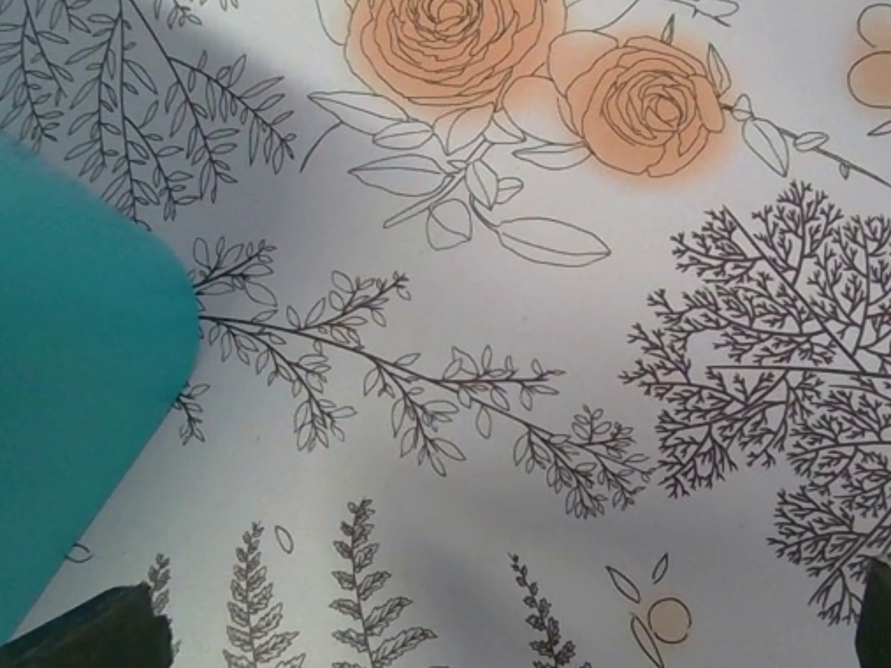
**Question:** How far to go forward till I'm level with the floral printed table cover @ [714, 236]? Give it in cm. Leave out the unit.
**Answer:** 5.9

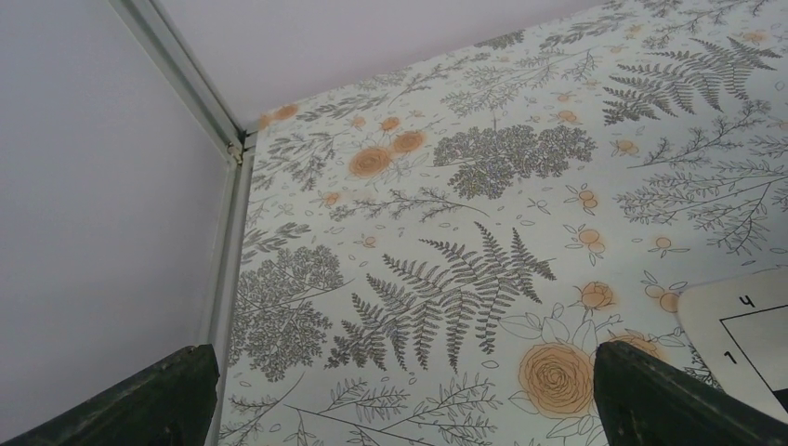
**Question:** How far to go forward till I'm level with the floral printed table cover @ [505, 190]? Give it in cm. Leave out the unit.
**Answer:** 22.1

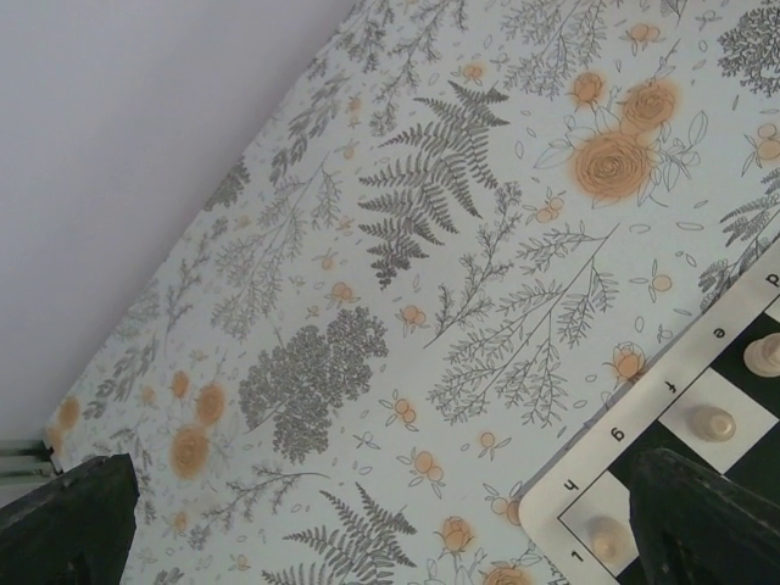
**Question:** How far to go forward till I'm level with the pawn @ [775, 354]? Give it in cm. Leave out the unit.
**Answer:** 11.4

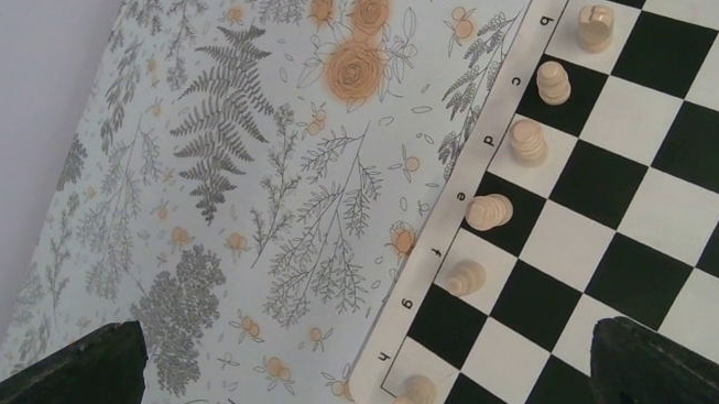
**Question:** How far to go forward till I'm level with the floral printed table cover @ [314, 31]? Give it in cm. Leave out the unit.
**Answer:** 28.2

